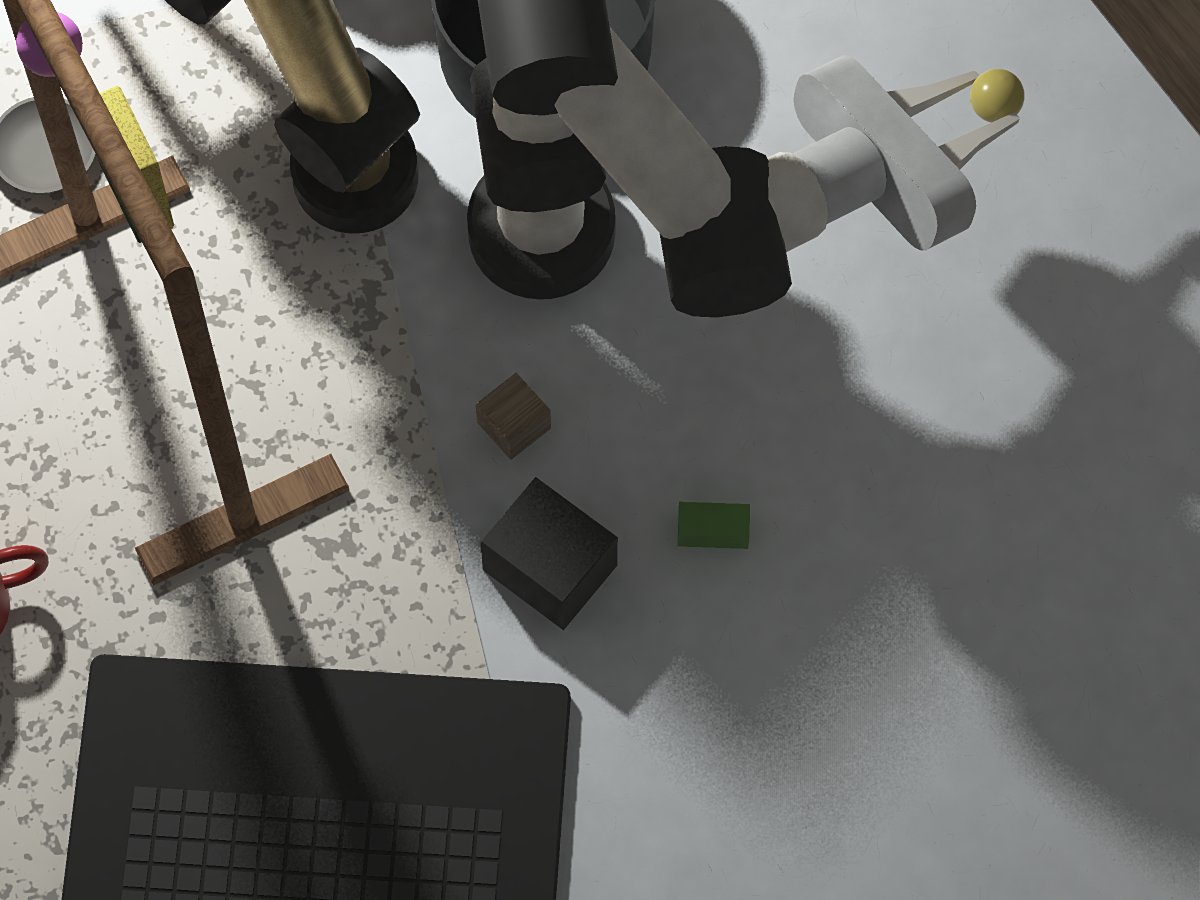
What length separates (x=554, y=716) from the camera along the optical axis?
2.68 m

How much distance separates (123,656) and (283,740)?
13.4 cm

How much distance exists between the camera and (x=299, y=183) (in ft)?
9.21

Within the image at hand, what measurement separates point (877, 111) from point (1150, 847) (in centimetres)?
56.0

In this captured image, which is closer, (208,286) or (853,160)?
(853,160)

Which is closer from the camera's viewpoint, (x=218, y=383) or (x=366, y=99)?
(x=218, y=383)

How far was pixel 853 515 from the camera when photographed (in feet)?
9.02

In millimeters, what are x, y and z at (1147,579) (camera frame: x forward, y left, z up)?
(2732, -401, -95)

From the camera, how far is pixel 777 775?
2.68 metres

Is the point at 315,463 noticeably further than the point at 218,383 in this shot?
Yes

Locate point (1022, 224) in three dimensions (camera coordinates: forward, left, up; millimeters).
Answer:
(2835, -321, 171)

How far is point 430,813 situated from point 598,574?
212 mm

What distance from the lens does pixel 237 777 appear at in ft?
8.74

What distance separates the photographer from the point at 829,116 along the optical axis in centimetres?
268.0

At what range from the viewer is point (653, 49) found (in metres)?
2.89

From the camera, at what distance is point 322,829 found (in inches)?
104.33

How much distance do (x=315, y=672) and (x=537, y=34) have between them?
20.34 inches
